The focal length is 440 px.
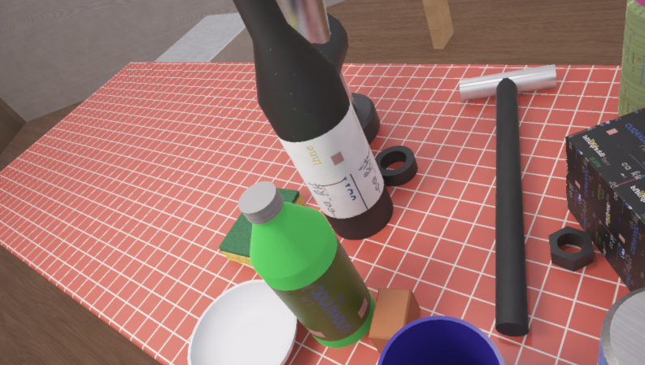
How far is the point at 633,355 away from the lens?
22.5 cm

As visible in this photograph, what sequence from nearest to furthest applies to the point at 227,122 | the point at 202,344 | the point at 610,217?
the point at 610,217 < the point at 202,344 < the point at 227,122

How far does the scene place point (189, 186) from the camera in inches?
27.07

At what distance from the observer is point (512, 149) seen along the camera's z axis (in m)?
0.461

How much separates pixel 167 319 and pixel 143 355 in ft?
4.117

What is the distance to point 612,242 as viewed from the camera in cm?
34.5

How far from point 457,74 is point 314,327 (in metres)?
0.417

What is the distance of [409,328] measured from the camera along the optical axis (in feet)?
1.036

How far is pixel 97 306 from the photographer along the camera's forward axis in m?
0.579

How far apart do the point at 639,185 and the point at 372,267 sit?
0.243 meters

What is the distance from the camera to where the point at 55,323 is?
189.1 cm

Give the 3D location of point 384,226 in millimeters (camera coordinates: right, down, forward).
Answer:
(68, 48, 486)

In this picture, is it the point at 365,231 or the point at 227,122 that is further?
the point at 227,122

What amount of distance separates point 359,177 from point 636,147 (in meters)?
0.225

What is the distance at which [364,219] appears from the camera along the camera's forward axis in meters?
0.466

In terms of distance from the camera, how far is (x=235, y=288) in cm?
47.0

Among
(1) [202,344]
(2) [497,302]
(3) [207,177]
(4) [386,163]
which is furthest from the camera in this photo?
(3) [207,177]

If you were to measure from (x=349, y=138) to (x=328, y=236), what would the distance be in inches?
4.19

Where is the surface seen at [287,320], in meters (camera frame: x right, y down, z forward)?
(-0.035, 0.137, 0.441)

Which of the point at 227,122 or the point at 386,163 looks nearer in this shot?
the point at 386,163

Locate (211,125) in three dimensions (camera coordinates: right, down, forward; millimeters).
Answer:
(-196, -101, 793)

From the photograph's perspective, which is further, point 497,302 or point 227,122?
point 227,122

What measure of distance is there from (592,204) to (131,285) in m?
0.532
